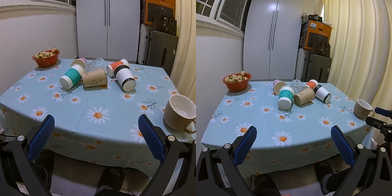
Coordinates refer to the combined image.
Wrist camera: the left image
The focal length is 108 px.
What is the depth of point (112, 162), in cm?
32.2
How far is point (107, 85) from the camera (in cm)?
43.7
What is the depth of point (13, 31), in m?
0.574
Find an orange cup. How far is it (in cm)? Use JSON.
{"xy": [114, 66], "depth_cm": 46.1}
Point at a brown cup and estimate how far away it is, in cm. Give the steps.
Pixel: (95, 80)
Endpoints: (82, 79), (106, 76)
Apparent size = √((106 - 82)² + (79 - 76)²) = 24 px
Actual size ≈ 8.9 cm
Depth = focal length × actual size / apparent size = 108 × 8.9 / 24 = 40.1 cm
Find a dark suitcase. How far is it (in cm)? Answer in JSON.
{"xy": [162, 49], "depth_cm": 101.7}
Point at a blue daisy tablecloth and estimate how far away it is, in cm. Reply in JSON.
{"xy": [79, 110], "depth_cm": 31.8}
